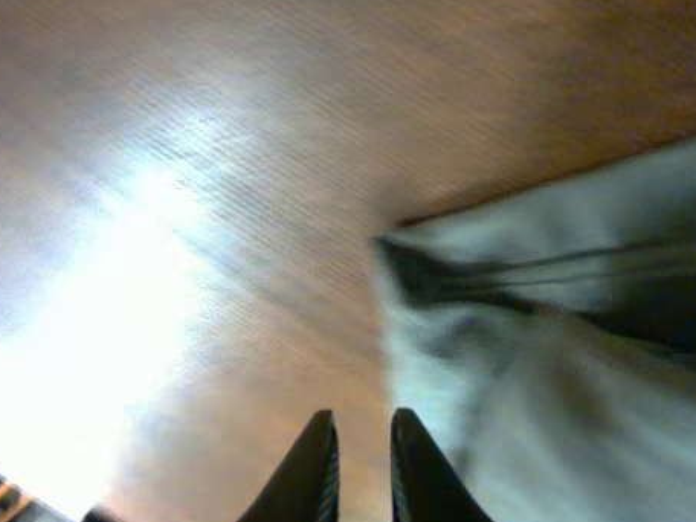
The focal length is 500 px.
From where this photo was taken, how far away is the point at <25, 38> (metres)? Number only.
0.147
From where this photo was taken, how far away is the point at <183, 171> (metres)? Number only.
0.150
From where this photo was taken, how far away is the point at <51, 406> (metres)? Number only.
0.295
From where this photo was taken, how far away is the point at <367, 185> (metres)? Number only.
0.127
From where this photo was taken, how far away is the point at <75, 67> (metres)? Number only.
0.145
